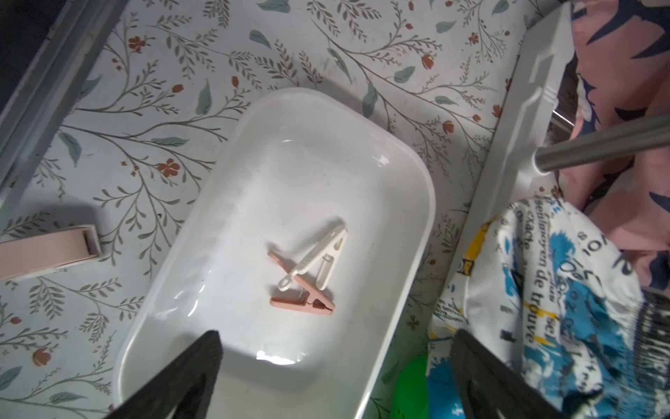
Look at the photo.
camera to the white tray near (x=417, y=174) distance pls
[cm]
19.3 cm, roughly.
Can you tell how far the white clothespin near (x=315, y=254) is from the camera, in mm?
Roughly 212 mm.
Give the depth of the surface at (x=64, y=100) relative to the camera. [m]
Looks like 0.194 m.
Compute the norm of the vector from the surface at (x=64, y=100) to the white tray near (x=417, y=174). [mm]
297 mm or so.
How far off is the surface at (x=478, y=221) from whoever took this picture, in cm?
Its depth is about 24.9 cm.
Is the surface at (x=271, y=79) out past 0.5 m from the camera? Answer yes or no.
No
